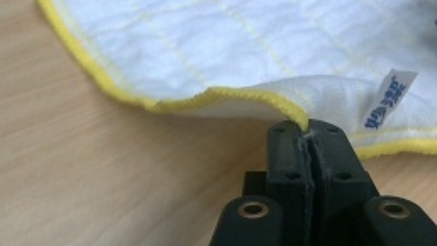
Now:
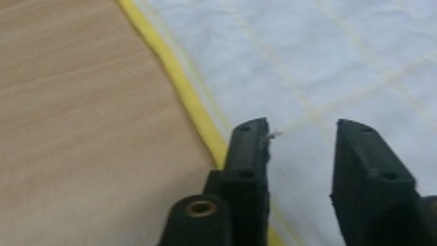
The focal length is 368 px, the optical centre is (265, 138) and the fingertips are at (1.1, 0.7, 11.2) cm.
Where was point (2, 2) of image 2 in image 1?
out of view
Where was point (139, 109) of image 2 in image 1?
[75, 130]
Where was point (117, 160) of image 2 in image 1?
[55, 179]
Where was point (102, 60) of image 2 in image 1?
[38, 85]
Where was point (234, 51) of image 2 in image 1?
[163, 72]
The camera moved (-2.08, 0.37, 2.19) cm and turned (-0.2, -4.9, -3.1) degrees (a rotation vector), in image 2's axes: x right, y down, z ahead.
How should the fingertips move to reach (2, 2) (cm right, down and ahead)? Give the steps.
Same point in image 1: out of view, so can't triangulate
Estimated depth ≈ 18.5 cm
Right of the camera ≈ -13.4 cm
Down from the camera ≈ -6.9 cm
Offset = (right, down, depth) − fingertips = (-13.4, -6.9, 18.5) − (1.1, 0.7, 11.2) = (-14.5, -7.6, 7.3) cm
Is that point where the fingertips would close? no
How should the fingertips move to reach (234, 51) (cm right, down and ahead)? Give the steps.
Same point in image 1: (163, 72)
Lens distortion: small
Corrected for the turn = (163, 72) rotated by (0.2, 4.9, 3.1) degrees = (200, 67)
Parallax in x = 200 − 234 = -34 px
Pixels from centre = 200 − 265 = -65 px
Depth = (focal length × move right − pixels from centre × move ahead) / parallax = (368 × (-2.08) − (-65) × 2.19) / (-34) = (-765.44 − (-142.35)) / (-34) = -623.09 / (-34) = 18.3 cm
Right of the camera = (x − centre x) × depth / focal length = (234 − 265) × 18.3 / 368 = -1.5 cm
Down from the camera = (y − centre y) × depth / focal length = (51 − 138) × 18.3 / 368 = -4.3 cm
Offset = (right, down, depth) − fingertips = (-1.5, -4.3, 18.3) − (1.1, 0.7, 11.2) = (-2.6, -5.0, 7.1) cm
Is that point where the fingertips would close? no
